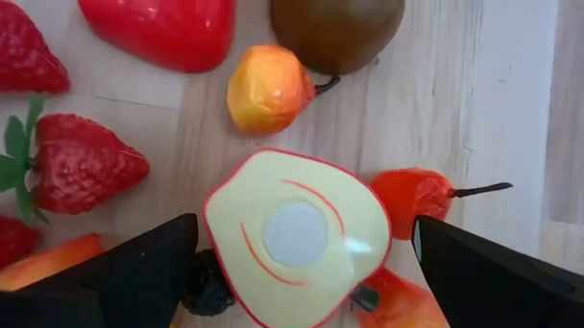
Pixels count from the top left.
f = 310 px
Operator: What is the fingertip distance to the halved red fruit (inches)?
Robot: about 0.6 in
